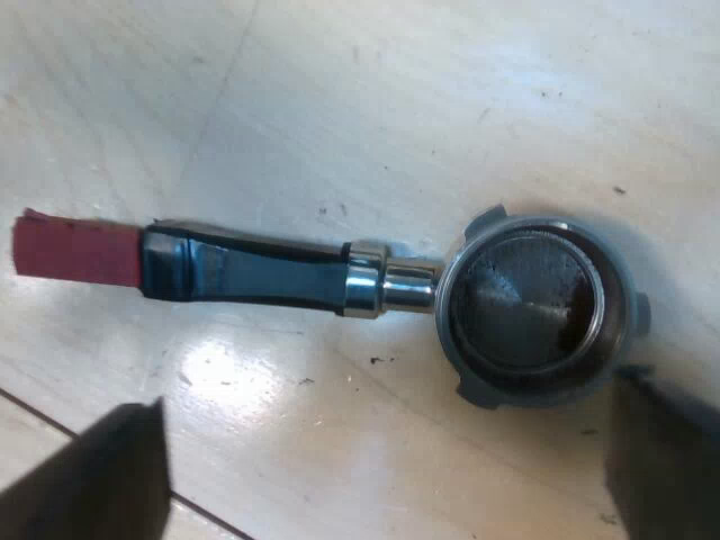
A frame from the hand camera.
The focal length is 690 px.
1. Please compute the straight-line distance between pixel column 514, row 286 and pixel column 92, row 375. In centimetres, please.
Roughly 16.1 cm in a straight line.
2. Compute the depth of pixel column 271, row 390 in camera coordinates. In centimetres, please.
About 25.5 cm from the camera.
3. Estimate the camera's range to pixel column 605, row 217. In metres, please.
About 0.242 m from the camera.
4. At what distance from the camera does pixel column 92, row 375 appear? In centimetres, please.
I'd estimate 26.2 cm.
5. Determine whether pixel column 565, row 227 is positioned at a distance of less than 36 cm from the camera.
yes
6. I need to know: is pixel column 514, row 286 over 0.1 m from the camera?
yes
